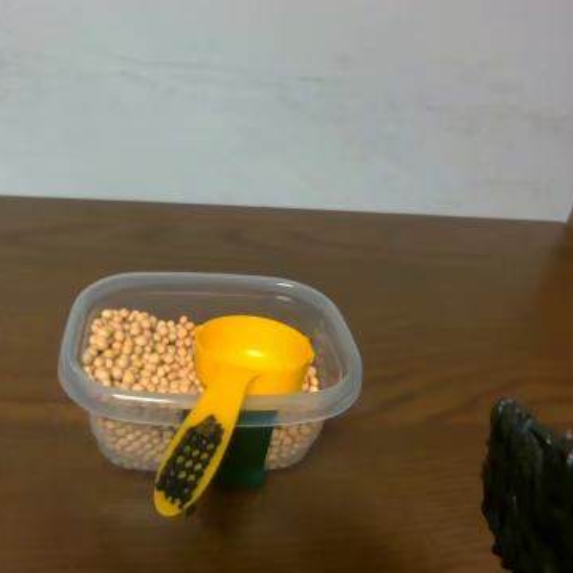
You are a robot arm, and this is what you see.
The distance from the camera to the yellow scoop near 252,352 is 11.9 in.
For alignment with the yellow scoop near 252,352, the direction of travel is right.
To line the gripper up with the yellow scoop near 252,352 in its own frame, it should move 0.7 in to the right and 3.6 in down.
